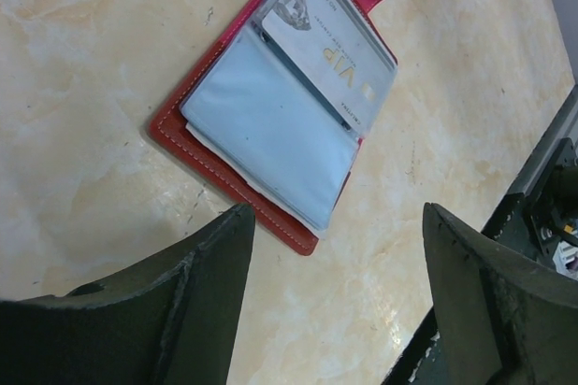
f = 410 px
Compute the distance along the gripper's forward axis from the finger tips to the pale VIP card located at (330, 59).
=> about 11.0 cm
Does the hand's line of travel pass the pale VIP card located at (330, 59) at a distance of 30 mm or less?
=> yes
